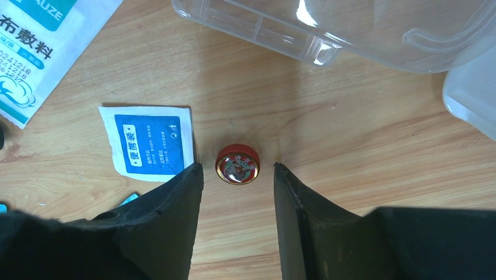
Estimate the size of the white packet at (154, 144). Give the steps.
True span: about 4.9 cm
Edges: (110, 144), (192, 144)
Span in pixels = 192 - 110 = 82 px
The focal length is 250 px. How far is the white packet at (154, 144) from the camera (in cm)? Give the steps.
Depth = focal length * true span / span in pixels = 250 * 4.9 / 82 = 14.9 cm
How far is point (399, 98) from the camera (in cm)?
12.6
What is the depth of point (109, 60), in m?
0.121
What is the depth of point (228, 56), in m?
0.118
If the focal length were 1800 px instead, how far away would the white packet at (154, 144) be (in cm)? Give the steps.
Depth = focal length * true span / span in pixels = 1800 * 4.9 / 82 = 107.6 cm
